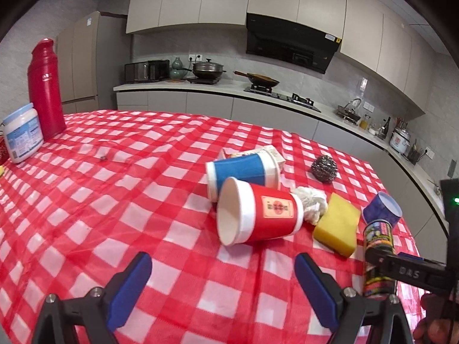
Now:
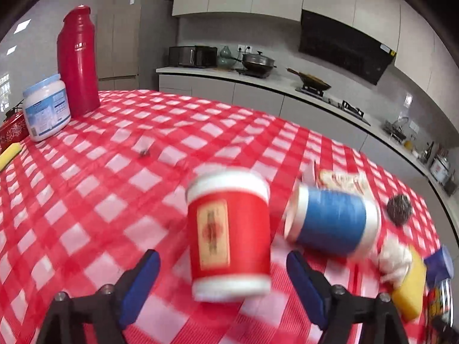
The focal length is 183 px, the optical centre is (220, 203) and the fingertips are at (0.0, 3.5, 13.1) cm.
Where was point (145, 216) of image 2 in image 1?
[104, 194]
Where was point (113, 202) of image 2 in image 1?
[83, 191]
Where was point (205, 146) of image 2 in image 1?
[147, 147]
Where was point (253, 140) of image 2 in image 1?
[183, 137]
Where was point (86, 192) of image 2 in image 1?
[64, 189]
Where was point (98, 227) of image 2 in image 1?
[74, 207]
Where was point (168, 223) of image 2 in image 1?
[119, 195]
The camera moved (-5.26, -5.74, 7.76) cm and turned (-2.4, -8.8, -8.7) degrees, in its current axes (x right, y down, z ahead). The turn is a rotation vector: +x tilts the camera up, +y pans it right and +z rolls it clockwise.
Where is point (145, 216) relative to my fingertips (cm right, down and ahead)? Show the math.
Match in image 1: (104, 194)
Lens distortion: too large to triangulate
Depth ≈ 16.9 cm
Right of the camera ≈ -7.4 cm
Down from the camera ≈ 1.3 cm
From the fingertips = (right, down, depth) - fingertips = (-7.4, 1.3, 16.9) - (0.0, 3.5, 13.1) = (-7.4, -2.2, 3.8) cm
Between the fingers? no
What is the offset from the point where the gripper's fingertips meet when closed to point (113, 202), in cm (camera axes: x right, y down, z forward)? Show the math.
Match in image 1: (83, 191)
Lens distortion: too large to triangulate
Depth ≈ 17.5 cm
Right of the camera ≈ -11.7 cm
Down from the camera ≈ -0.1 cm
From the fingertips = (right, down, depth) - fingertips = (-11.7, -0.1, 17.5) - (0.0, 3.5, 13.1) = (-11.7, -3.6, 4.4) cm
Between the fingers? no
